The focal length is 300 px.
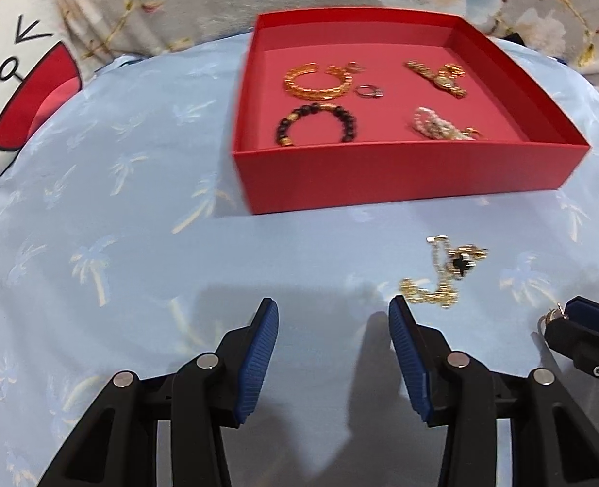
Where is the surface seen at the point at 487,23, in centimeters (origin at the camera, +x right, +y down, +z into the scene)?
(30.1, -36.4, 31.8)

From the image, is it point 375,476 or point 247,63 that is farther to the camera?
point 247,63

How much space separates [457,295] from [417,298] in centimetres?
2.2

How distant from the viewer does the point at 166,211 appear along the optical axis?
0.181m

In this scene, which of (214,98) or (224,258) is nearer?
(224,258)

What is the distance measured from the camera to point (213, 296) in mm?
143

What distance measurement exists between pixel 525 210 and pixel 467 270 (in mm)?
77

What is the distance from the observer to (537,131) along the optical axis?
7.16 inches

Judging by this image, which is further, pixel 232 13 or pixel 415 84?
pixel 232 13

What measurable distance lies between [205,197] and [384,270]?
0.391ft

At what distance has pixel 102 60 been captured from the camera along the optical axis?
379 mm

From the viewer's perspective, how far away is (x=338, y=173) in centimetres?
14.7

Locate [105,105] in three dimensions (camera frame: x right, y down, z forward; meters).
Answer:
(-0.246, -0.163, 0.283)

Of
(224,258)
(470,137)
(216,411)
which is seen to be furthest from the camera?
(470,137)

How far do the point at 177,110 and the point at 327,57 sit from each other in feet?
0.542

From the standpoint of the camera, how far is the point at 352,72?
253 millimetres

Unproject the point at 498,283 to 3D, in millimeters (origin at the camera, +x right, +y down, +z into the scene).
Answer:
(106, 24, 134)

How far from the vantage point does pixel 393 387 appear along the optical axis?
112 mm

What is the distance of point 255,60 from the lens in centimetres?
22.5

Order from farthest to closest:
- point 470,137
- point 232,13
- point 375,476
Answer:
point 232,13, point 470,137, point 375,476

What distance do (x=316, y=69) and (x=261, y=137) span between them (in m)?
0.112

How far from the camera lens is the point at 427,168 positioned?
146 millimetres
